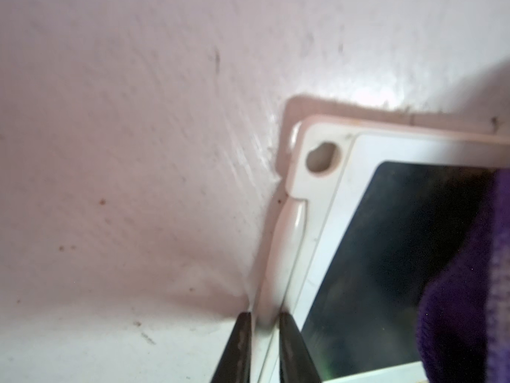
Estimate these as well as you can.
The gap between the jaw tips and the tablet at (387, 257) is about 0.053 m.
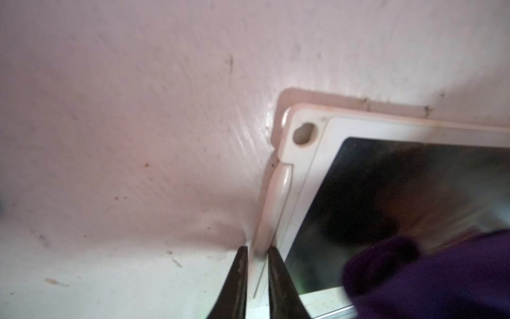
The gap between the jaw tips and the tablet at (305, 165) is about 0.058 m.
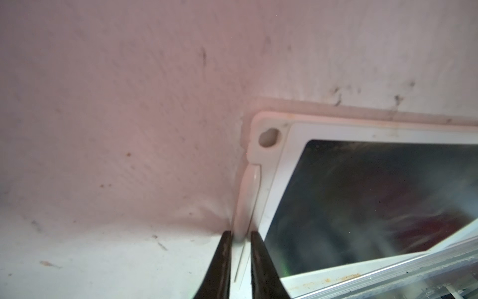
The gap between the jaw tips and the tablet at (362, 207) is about 0.076 m.
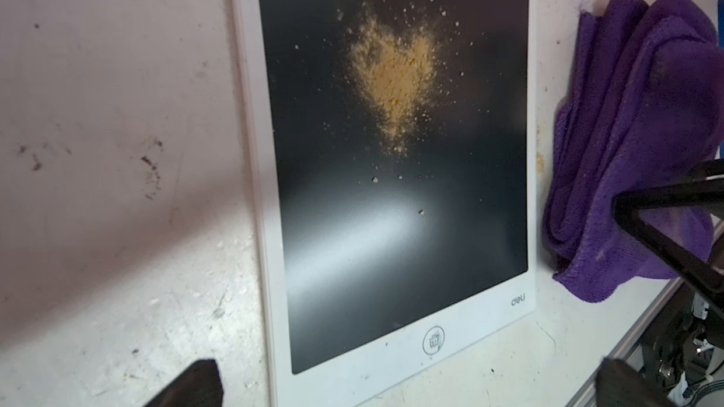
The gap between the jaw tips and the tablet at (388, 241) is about 0.082 m.
